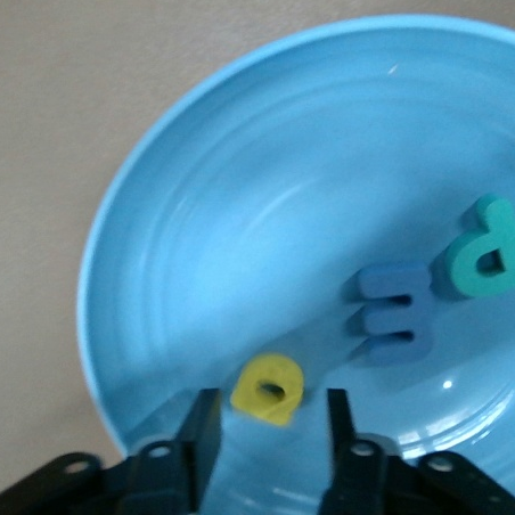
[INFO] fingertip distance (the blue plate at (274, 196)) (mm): 81
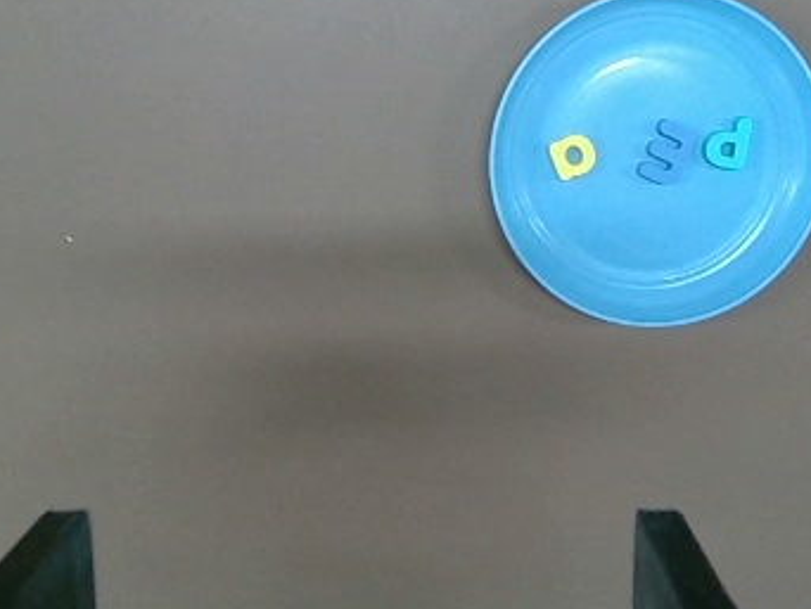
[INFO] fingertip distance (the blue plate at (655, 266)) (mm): 416
